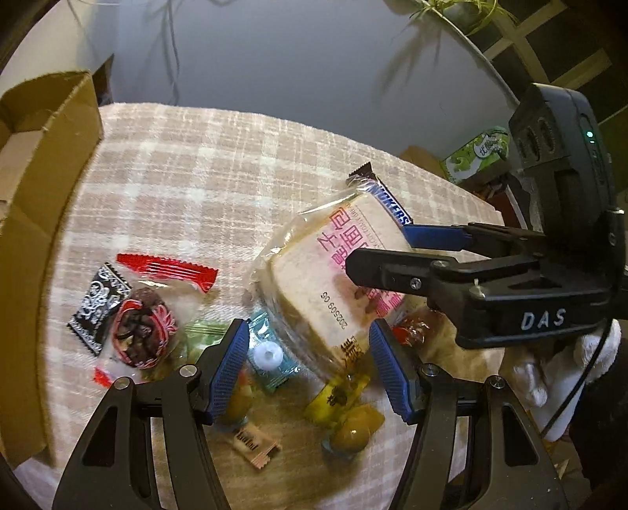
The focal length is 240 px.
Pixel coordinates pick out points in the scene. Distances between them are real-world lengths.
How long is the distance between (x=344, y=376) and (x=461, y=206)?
0.963 ft

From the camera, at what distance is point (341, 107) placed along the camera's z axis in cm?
58.0

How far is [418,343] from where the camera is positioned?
0.149m

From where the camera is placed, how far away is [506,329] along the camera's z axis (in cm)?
5.3

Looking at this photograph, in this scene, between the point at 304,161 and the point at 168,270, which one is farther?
the point at 304,161

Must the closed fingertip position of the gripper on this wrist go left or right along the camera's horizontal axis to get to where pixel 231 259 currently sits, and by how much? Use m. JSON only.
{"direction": "left", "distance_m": 0.048}

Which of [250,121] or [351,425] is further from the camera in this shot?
[250,121]

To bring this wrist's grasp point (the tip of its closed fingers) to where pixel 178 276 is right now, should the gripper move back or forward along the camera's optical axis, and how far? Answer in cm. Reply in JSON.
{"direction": "back", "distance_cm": 2.2}

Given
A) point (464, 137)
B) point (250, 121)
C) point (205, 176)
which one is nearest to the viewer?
point (205, 176)

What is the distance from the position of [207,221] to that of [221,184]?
0.030m

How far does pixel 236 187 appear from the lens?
6.24 inches

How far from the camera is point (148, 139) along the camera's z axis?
0.137 meters

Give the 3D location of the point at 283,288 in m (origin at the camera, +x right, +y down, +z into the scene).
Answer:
(-0.013, 0.013, 0.122)

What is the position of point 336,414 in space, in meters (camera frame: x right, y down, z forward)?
(0.018, 0.101, 0.137)

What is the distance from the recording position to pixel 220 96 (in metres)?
0.494

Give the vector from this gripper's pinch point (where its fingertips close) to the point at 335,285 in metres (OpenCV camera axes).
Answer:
(0.015, -0.022, 0.001)

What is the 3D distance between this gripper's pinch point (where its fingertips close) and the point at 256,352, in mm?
35

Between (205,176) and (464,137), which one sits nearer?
(205,176)

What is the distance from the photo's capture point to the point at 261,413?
0.125 meters

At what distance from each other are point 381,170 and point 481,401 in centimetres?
22.3

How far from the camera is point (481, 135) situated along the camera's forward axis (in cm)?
60.1

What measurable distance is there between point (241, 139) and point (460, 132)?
0.826m

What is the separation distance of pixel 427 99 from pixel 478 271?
720mm

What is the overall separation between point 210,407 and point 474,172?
0.933 meters

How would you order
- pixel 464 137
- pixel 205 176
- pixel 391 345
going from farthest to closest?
pixel 464 137 > pixel 205 176 > pixel 391 345

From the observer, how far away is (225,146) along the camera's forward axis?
0.537ft

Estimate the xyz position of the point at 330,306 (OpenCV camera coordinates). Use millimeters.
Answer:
(11, 24, 128)
